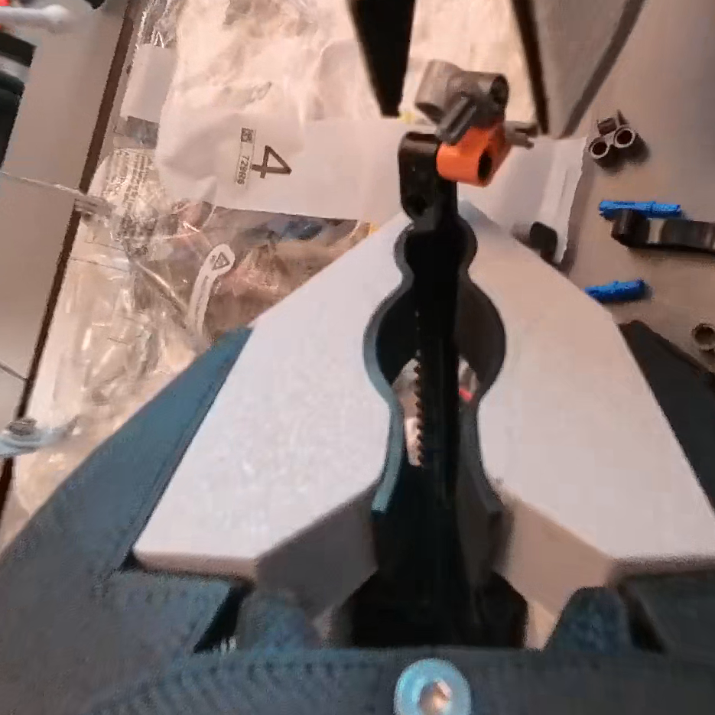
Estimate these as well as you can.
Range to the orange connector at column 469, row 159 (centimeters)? about 10.2 cm
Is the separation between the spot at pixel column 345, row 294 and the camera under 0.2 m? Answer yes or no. yes
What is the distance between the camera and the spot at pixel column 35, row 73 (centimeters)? about 52.9 cm
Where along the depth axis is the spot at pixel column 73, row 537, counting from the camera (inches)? about 2.9 in
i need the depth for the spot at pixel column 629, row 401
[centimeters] about 7.9 cm
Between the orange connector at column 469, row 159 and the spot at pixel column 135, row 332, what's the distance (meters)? about 0.204 m
